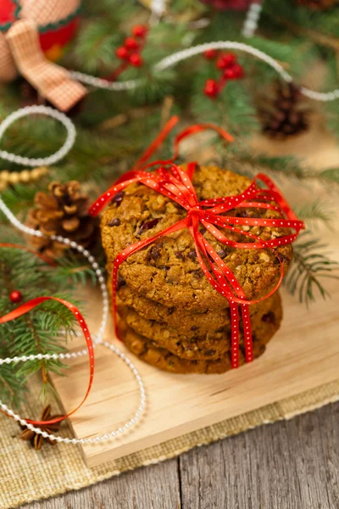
Compare the berry cluster at (130, 51) with the cookie at (179, 251): which one is closer to the camera? The cookie
For the cookie at (179, 251), is its width over 8 inches? Return a boolean. False
Does the pine cone at (62, 219) measure less than 1 inch from side to side? Return a boolean. False
What is the distance between the camera and the star anise at (46, 427) (inches)? 16.3 inches
What distance is the pine cone at (62, 219) from the camera at (inches)? 17.6 inches
